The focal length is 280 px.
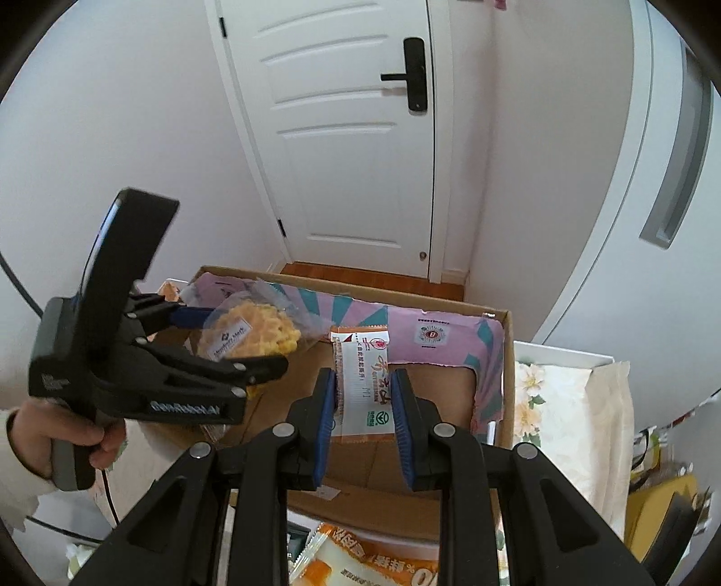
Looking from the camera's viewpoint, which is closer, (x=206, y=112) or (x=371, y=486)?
(x=371, y=486)

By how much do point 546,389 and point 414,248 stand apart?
3.478 feet

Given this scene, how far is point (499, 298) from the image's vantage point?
0.536 m

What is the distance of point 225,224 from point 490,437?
1197 mm

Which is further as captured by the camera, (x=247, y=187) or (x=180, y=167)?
(x=247, y=187)

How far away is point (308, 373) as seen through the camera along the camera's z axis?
0.279m

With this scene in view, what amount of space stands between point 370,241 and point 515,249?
35.75 inches

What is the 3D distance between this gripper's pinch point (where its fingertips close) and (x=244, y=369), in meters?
0.072

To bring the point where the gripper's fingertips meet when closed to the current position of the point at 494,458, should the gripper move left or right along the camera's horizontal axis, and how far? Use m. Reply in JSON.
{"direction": "right", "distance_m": 0.036}

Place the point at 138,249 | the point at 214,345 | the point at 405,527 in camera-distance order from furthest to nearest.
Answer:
the point at 214,345 > the point at 405,527 > the point at 138,249

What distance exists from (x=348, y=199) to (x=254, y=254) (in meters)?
0.539

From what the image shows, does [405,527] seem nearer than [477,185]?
Yes

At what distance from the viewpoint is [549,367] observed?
0.826 ft

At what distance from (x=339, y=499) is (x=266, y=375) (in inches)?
3.82

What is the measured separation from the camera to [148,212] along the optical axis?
0.280 ft

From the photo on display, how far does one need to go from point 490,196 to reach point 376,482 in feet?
2.755

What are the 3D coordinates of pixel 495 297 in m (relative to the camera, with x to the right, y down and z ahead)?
(0.308, -0.024, 0.579)

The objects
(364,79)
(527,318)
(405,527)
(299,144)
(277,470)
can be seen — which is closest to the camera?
(277,470)

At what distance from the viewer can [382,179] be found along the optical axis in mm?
999

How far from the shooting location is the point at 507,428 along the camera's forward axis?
0.144 metres

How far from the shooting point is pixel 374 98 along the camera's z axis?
738 mm

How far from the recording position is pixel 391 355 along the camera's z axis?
268 millimetres

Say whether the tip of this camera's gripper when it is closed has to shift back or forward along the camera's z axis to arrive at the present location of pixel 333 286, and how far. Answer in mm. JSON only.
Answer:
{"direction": "forward", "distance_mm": 103}

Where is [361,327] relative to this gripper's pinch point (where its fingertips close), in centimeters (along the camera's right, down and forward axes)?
(-0.1, -2.7, 0.1)

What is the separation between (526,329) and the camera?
31.6 cm

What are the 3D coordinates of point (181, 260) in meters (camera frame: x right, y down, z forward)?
(-0.670, -0.179, 0.865)

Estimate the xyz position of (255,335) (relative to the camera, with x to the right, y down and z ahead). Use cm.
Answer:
(-8.0, 2.0, 19.8)
